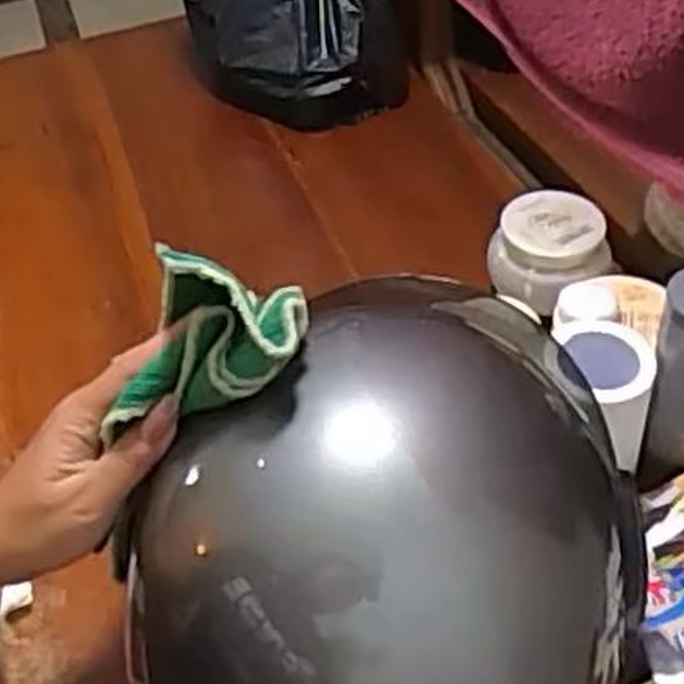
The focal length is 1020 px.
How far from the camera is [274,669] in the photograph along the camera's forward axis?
16.99 inches

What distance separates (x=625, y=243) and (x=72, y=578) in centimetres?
51.4

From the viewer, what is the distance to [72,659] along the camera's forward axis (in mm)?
606

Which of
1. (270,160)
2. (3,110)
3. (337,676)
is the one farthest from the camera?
(3,110)

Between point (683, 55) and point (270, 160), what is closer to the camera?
point (683, 55)

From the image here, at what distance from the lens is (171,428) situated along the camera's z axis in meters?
0.452

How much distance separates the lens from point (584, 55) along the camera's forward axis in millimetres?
678

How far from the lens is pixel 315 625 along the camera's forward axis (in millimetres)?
432

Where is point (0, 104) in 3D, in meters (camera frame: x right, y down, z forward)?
(-0.370, -0.257, 1.067)

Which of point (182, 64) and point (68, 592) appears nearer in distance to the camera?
point (68, 592)

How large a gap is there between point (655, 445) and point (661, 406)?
0.028 metres

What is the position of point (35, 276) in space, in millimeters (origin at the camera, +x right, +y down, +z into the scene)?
(-255, -54, 833)

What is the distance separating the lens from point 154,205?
1.009 m

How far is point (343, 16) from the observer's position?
37.41 inches

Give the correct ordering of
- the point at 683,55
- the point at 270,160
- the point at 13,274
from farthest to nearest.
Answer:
1. the point at 270,160
2. the point at 13,274
3. the point at 683,55

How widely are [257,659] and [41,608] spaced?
0.241 meters

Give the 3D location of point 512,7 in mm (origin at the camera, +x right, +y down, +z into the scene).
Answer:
(131, -257, 766)

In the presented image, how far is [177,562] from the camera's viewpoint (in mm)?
477

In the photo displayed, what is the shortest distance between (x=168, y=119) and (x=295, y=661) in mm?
699

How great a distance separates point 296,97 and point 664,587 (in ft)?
1.845

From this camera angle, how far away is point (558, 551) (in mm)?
471

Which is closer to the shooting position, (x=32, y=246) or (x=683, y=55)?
(x=683, y=55)

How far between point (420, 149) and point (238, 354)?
0.585 meters
